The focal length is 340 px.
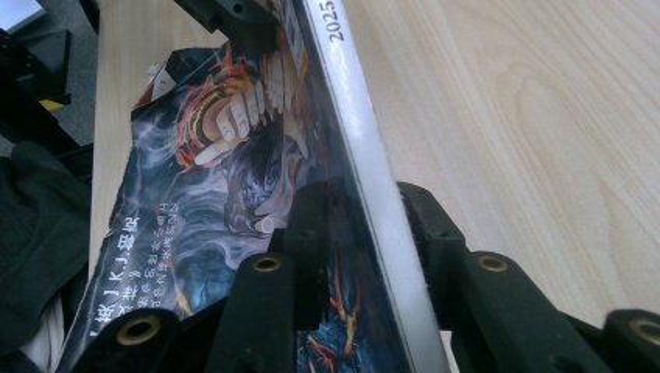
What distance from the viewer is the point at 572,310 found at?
0.475 ft

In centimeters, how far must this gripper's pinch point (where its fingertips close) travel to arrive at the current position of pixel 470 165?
9.3

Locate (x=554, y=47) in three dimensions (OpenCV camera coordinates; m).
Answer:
(0.136, -0.084, 0.202)

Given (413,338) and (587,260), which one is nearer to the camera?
(413,338)

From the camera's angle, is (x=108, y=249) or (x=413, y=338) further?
(x=108, y=249)

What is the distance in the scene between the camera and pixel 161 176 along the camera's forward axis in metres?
0.192

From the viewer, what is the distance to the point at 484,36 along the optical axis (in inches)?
8.30

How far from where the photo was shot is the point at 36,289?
24.8cm

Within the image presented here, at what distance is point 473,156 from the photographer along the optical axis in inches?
7.04

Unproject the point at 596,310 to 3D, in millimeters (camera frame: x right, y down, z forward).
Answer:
(114, 53, 144)

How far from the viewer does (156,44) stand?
0.241 meters

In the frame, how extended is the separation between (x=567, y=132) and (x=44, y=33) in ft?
5.783

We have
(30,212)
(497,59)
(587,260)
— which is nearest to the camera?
(587,260)

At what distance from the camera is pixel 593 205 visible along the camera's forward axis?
16.2cm

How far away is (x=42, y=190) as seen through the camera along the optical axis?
29.2 centimetres

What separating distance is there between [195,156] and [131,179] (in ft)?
0.135

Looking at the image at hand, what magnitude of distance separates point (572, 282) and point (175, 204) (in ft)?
0.649

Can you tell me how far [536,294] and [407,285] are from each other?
24 millimetres

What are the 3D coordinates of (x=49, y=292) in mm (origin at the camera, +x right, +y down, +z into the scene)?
(-207, 79, 248)

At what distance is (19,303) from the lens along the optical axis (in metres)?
0.245

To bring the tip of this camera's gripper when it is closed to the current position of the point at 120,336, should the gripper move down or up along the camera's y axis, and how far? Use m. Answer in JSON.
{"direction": "down", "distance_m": 0.017}

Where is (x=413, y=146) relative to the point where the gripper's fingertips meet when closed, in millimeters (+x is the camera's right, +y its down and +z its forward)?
(37, -28, 72)

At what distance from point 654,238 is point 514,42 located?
129 millimetres

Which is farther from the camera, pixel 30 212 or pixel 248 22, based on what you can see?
pixel 30 212

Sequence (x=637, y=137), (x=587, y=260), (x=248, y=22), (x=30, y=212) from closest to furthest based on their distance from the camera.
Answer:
(x=248, y=22) < (x=587, y=260) < (x=637, y=137) < (x=30, y=212)

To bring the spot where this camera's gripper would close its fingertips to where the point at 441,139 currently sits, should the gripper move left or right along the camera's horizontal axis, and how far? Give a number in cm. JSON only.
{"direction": "right", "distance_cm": 5.2}

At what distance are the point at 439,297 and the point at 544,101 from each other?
16.4cm
